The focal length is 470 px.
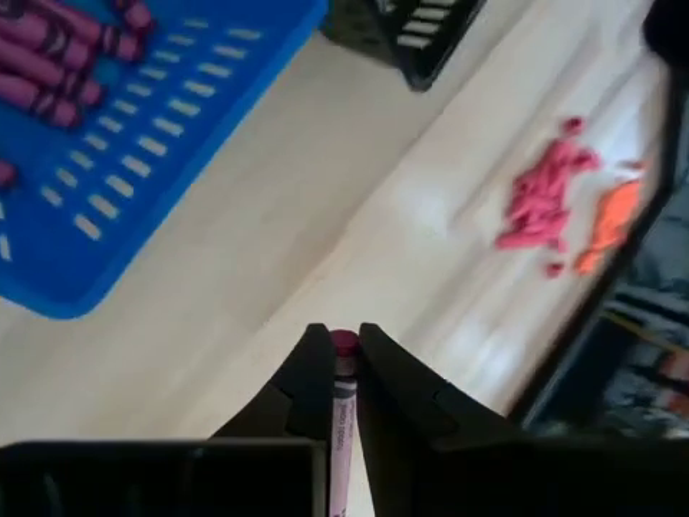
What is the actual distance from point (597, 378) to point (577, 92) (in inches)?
83.89

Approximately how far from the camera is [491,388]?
47.8 centimetres

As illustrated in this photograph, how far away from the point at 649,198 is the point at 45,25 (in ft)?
2.218

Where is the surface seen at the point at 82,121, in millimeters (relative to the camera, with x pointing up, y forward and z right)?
(43, 139, -82)

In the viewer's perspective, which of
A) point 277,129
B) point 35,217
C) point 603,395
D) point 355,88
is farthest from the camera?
point 603,395

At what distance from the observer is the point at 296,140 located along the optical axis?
208 millimetres

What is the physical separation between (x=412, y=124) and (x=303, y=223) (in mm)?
86

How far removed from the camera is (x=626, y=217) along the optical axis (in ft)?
1.796

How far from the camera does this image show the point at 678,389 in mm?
2716

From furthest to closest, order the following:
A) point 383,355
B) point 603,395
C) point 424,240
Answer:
point 603,395
point 424,240
point 383,355

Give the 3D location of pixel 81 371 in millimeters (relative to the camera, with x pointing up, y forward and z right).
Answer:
(-44, 173, -103)

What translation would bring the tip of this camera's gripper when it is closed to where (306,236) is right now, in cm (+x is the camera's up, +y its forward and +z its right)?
(3.0, 12.2, -2.0)

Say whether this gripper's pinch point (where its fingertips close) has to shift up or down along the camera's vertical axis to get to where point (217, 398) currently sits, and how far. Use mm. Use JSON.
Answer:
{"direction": "down", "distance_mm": 51}

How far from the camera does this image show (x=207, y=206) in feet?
0.617

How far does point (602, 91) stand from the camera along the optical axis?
1.358 ft

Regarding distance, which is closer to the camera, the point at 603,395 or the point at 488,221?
the point at 488,221

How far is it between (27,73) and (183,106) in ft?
0.152

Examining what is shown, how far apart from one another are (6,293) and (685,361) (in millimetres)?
3312

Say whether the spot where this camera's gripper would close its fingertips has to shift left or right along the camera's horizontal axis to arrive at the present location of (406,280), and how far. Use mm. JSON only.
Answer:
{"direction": "right", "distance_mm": 39}

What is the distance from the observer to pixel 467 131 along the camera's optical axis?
297 millimetres

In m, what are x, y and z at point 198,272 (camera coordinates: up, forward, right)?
(-0.006, 0.195, -0.063)

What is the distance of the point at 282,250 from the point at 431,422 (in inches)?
6.64

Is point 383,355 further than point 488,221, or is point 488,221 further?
point 488,221

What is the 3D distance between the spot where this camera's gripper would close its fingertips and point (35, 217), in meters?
0.094

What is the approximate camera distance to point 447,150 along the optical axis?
0.290m

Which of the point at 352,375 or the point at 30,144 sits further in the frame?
the point at 30,144

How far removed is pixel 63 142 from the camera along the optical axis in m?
0.139
